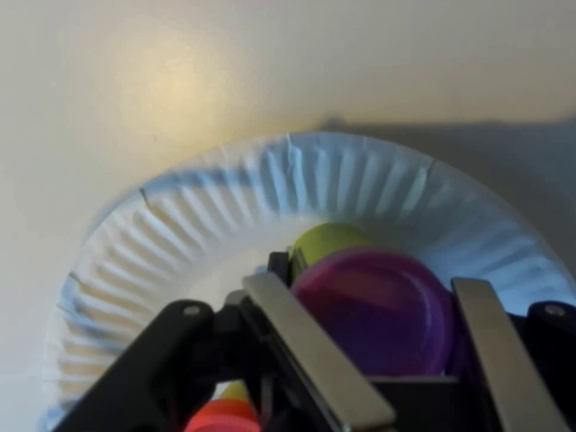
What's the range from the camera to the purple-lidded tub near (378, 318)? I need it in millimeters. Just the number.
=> 132
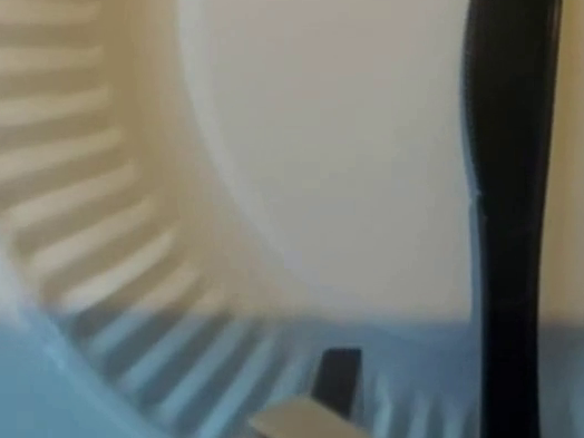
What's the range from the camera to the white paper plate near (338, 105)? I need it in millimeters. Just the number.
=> 167
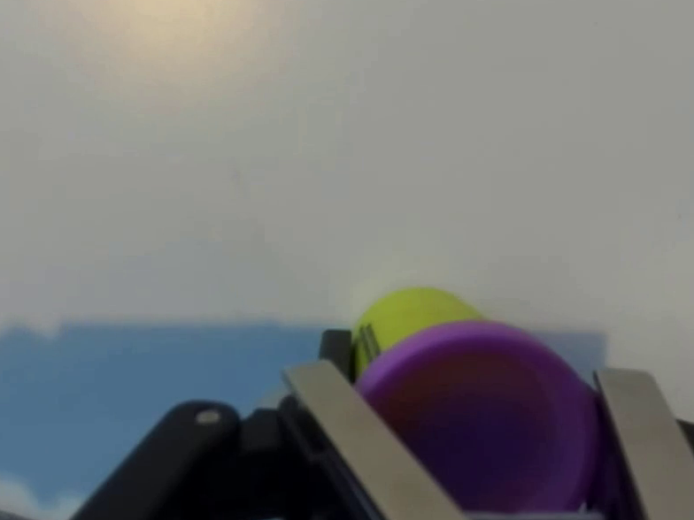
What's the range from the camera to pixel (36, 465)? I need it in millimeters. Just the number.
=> 162
